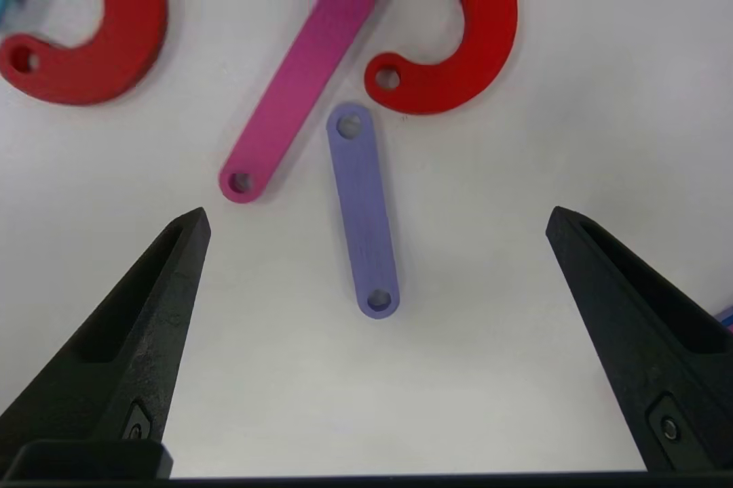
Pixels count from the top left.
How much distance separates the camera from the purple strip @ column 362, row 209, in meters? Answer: 0.176 m or so.
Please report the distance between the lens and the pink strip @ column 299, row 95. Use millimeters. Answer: Looks like 167 mm.
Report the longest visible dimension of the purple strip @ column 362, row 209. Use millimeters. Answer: Maybe 89 mm.
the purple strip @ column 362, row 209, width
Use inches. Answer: Somewhere near 0.7 in.
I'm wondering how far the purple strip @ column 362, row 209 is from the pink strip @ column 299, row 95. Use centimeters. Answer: Around 5.0 cm.
